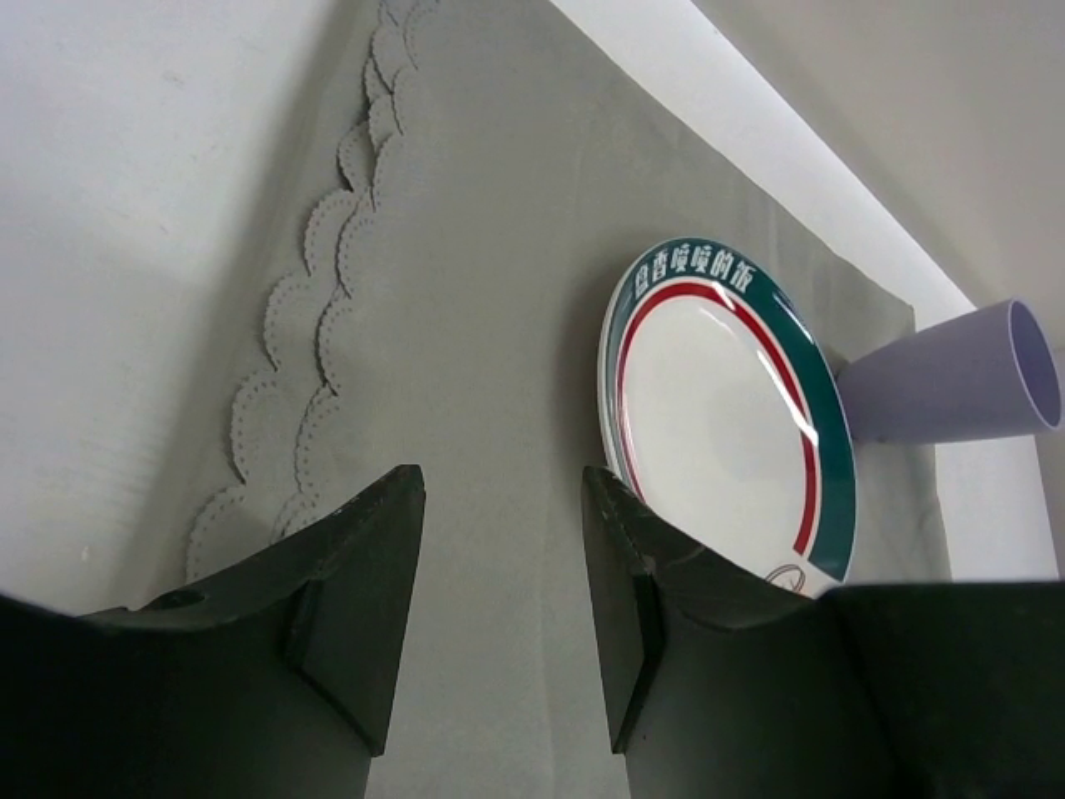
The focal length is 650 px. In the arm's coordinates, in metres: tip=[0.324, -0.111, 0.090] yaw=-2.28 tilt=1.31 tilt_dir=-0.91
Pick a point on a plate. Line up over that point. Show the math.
Plate: at (723, 423)
Going straight down, the gripper lands at: (367, 528)
Offset right in the image ~ 0.183 m
Offset up in the image ~ 0.072 m
Image right, in the arm's axes = (cos(yaw), sin(yaw)) = (cos(-2.28), sin(-2.28)) = (-0.651, -0.759)
Image up, in the arm's axes = (-sin(yaw), cos(yaw)) = (0.759, -0.651)
Move = offset right * image right + offset up * image up = 0.183 * (-0.651, -0.759) + 0.072 * (0.759, -0.651) = (-0.064, -0.186) m
Goal = tip + move = (0.324, -0.111) + (-0.064, -0.186) = (0.260, -0.297) m
Distance to move = sqrt((-0.064)**2 + (-0.186)**2) = 0.197 m
Lined up to begin with (within 0.02 m)? 0.197 >= 0.02, so no
